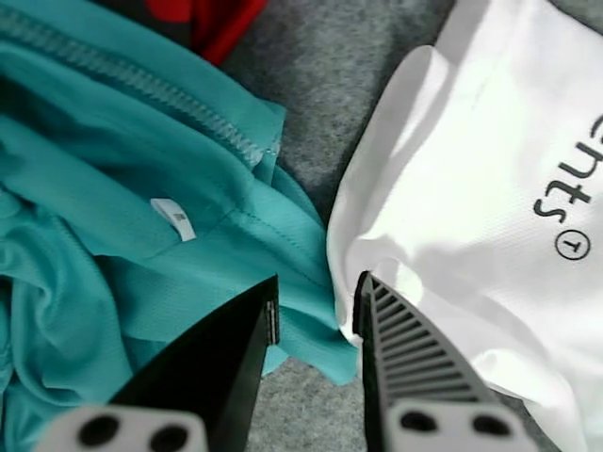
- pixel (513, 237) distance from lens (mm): 163
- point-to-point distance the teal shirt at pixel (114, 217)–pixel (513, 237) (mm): 142
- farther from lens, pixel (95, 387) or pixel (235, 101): pixel (95, 387)
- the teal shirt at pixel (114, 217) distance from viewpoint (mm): 128
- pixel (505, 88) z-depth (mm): 146
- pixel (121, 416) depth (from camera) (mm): 72
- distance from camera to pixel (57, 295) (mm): 152
